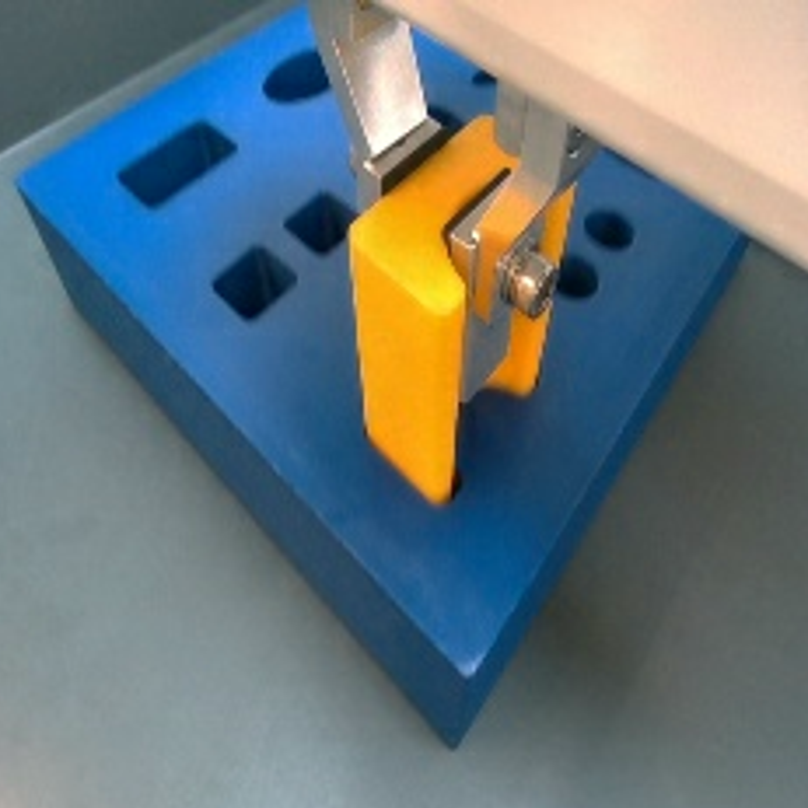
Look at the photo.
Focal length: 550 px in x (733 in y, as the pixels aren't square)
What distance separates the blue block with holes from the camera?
Approximately 19.9 cm.
